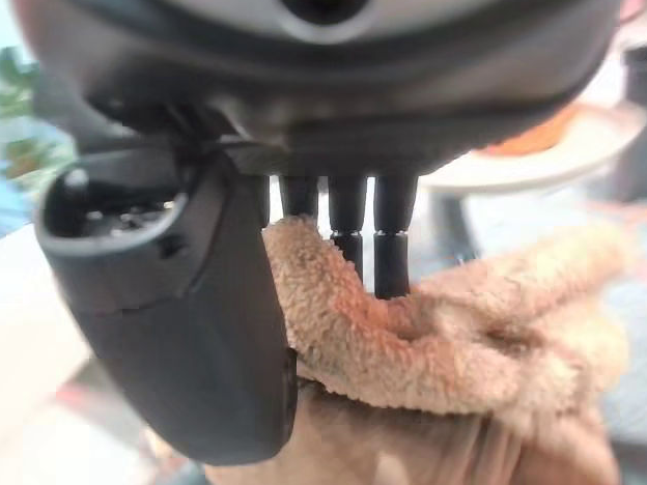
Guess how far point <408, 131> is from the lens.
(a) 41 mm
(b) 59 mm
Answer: b
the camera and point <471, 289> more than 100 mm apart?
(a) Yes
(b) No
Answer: b
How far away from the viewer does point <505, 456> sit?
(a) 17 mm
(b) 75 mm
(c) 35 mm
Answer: b
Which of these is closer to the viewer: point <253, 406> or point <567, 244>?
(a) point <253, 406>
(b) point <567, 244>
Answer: a
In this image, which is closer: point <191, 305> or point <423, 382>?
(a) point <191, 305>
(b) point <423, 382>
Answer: a
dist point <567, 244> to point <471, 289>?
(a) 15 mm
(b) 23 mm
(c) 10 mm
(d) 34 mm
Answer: d
